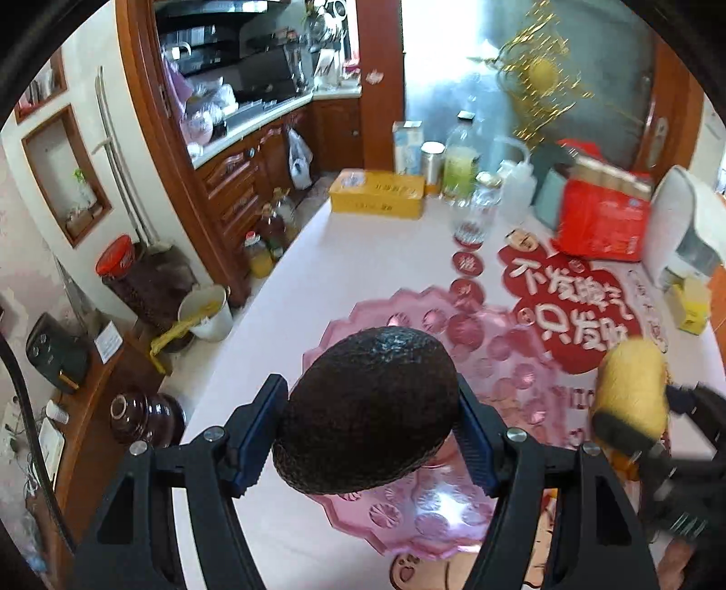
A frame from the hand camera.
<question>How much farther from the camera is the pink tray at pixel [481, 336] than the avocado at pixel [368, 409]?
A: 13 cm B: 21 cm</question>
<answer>B</answer>
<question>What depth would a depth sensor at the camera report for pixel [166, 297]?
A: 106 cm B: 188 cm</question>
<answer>A</answer>
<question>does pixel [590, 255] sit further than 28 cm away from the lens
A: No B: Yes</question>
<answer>B</answer>
